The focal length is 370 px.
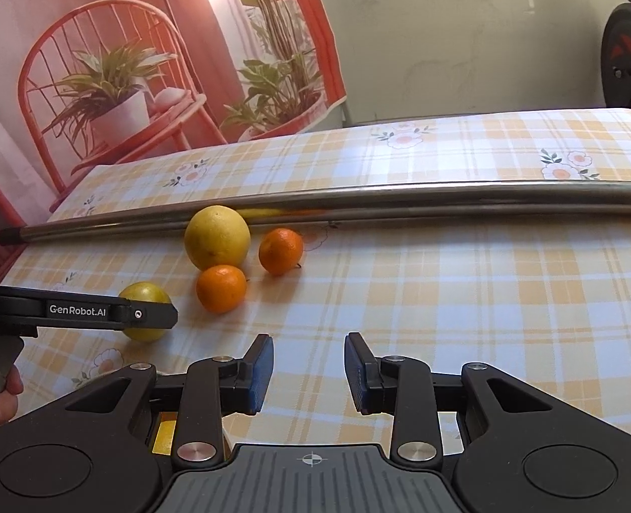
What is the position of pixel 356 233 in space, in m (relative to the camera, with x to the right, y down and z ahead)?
(0.033, -0.019, 0.306)

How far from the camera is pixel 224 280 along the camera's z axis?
26.9 centimetres

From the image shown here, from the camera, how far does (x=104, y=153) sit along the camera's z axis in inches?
28.51

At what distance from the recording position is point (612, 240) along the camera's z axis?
0.725 feet

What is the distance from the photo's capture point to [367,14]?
1.08 m

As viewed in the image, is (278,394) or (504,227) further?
(504,227)

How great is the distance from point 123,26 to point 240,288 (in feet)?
2.40

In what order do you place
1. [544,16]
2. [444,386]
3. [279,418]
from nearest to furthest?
[444,386] → [279,418] → [544,16]

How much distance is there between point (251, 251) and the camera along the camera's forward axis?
1.072 feet

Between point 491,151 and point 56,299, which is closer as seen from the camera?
point 56,299

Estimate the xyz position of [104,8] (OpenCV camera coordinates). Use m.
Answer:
(-0.449, -0.533, 0.578)

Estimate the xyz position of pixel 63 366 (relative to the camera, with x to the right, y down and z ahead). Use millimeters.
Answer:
(-241, 106, 290)

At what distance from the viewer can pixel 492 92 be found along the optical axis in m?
1.18

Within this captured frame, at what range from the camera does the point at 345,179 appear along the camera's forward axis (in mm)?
364

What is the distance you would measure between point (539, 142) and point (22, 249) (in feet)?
2.97

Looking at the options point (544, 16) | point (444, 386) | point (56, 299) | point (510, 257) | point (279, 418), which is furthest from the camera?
point (544, 16)

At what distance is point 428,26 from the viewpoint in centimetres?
106.5

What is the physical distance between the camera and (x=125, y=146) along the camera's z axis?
750 mm

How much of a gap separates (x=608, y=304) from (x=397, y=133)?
29.1 centimetres

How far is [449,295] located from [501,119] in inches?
10.18

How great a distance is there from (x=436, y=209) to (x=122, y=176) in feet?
1.64

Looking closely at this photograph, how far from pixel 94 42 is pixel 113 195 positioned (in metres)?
0.41

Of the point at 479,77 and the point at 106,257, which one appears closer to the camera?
the point at 106,257
